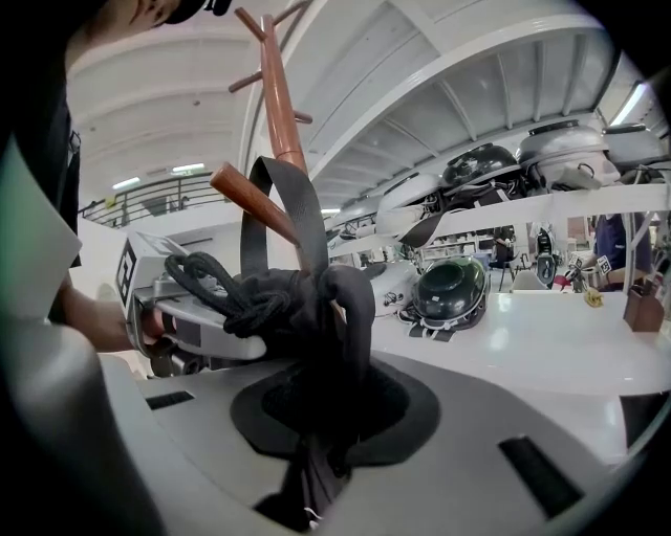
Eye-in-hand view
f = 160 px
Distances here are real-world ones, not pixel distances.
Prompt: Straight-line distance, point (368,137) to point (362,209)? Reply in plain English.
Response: The straight-line distance between point (368,137) and point (362,209) is 35.5 cm.

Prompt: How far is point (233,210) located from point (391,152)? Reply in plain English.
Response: The distance separating point (233,210) and point (391,152) is roughly 392.4 cm.

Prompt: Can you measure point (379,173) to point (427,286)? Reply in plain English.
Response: A string stretched from point (379,173) to point (427,286) would measure 80.6 cm.

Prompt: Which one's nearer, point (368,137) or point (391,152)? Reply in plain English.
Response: Measured from the camera, the closer of point (368,137) and point (391,152) is point (368,137).

